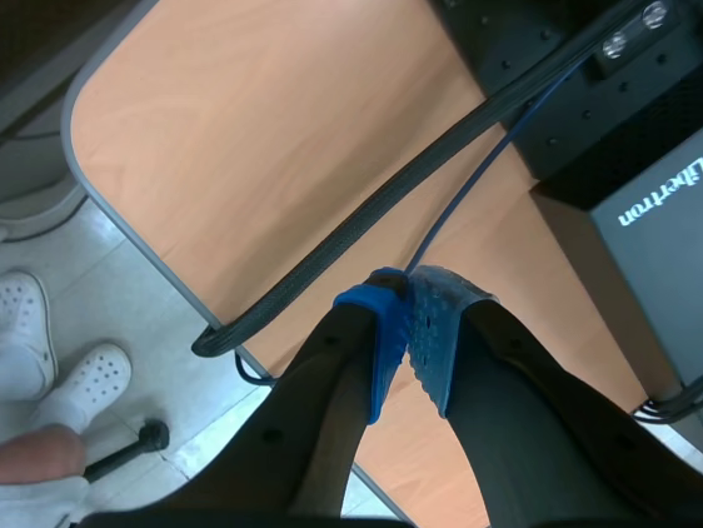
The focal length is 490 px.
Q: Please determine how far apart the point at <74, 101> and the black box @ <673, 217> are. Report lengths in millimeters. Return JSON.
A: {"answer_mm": 356}
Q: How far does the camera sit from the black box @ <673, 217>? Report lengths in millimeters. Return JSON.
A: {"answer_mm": 277}
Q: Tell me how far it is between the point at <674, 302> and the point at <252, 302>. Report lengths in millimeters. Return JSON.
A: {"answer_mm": 271}
